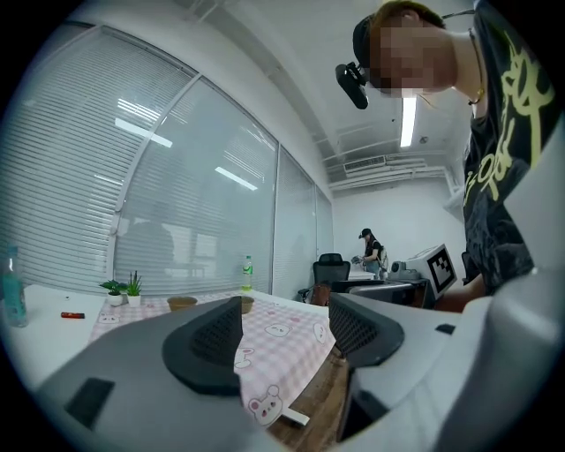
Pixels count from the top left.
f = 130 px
Query: how far is point <335, 217> from point <198, 176> in real life
Result: 122.6 inches
Query: Which is nearer to the camera, would you say: point <290, 223> or point <350, 318>?
Result: point <350, 318>
Query: What's the distance to point <335, 217> from the camera position?
Result: 127.6 inches
Query: What's the spatial distance between point <237, 183> and point <350, 318>?
Result: 41.1 inches
Query: Compared with point <237, 183>, is point <190, 180> farther from the camera? Return a boolean.
Result: false
